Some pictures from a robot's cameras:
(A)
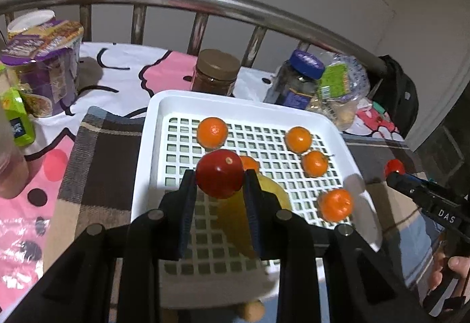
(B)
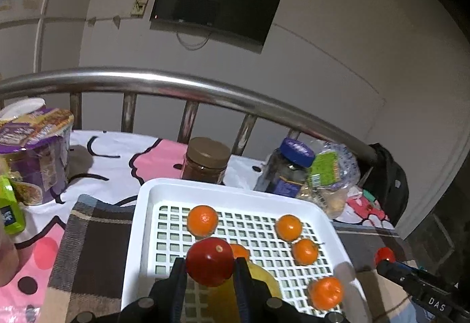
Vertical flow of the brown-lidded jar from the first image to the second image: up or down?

down

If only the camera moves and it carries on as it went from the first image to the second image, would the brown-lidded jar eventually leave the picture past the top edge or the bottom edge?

the bottom edge

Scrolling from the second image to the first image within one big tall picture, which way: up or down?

down

